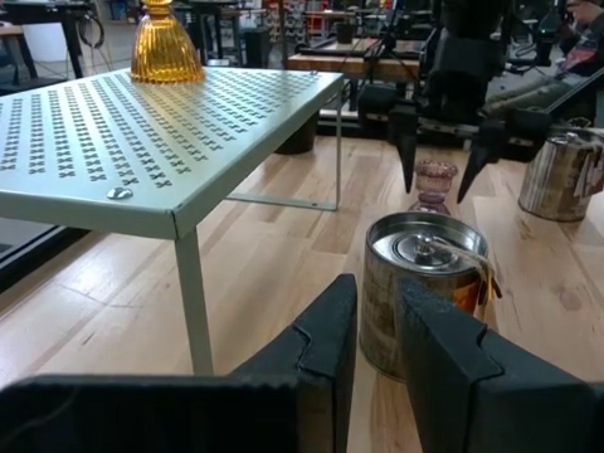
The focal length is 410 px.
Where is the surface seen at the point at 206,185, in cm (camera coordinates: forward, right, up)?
(18.1, -4.1, 1.8)

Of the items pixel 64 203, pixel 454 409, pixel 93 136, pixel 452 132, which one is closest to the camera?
pixel 454 409

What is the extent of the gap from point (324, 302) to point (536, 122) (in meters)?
0.368

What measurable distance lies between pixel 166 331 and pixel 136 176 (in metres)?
0.162

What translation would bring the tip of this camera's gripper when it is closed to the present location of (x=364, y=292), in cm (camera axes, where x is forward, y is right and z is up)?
(16.5, 2.2, -2.5)

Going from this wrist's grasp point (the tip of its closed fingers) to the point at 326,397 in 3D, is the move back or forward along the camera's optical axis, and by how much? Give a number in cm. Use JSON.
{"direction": "back", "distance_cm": 5.6}

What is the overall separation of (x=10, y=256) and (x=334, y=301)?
0.420 m

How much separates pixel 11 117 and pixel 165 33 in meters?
0.152

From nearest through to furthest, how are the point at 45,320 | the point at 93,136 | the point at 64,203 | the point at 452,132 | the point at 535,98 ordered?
the point at 64,203
the point at 93,136
the point at 45,320
the point at 452,132
the point at 535,98

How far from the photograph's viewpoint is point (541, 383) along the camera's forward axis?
0.174 ft

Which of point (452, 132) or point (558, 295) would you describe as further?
point (452, 132)

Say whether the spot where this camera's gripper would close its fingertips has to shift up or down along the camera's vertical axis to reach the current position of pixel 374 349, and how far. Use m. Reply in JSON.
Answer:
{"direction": "down", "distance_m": 0.063}

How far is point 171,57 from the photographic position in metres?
0.379

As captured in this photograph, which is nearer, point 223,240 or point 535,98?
point 223,240

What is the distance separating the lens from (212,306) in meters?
0.339

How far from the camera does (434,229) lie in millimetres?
272

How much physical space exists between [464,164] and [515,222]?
0.657 feet

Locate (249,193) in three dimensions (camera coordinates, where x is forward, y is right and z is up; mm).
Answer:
(538, -66, 43)

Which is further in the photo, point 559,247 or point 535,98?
point 535,98

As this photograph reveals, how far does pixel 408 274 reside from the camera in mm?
228

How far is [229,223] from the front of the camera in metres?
0.465

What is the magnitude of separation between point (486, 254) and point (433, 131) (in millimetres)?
205

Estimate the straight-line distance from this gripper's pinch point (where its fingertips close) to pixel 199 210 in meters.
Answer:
0.096

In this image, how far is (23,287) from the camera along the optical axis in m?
0.372

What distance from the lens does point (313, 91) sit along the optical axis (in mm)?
357

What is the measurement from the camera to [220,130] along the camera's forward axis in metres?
0.254

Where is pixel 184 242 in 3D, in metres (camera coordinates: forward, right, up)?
(0.170, -0.047, -0.006)
